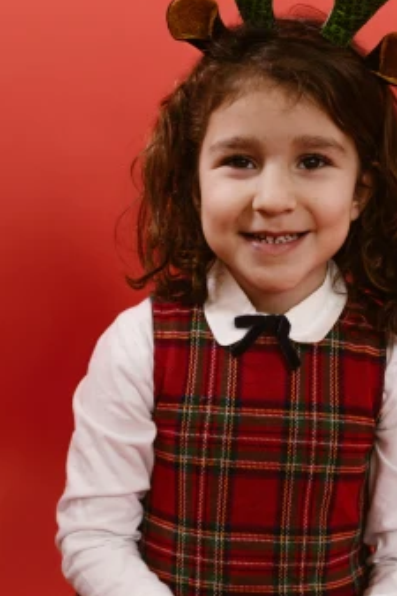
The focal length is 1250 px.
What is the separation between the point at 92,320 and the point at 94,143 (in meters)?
0.27

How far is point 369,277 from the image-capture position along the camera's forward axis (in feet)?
4.87

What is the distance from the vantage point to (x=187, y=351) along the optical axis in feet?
4.55

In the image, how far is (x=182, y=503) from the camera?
1.38 meters

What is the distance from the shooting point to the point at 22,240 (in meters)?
1.97

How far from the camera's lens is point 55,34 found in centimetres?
196

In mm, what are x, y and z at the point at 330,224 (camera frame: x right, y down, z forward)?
(144, -79, 1372)

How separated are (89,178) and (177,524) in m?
0.73

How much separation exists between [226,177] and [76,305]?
66 cm

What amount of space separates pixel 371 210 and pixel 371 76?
0.17 metres

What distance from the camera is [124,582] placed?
1.33m

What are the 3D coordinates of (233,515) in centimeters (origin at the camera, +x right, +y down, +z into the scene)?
(4, 24, 136)

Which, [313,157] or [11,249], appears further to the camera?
[11,249]

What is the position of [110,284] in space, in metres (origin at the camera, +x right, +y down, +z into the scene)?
(-0.14, -0.02, 1.97)

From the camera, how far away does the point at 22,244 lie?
1.97m

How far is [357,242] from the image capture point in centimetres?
151

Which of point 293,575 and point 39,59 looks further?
point 39,59

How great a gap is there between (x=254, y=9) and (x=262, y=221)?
0.23 m

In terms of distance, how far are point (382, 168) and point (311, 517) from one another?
0.41 m

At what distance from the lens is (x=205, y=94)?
1.43m
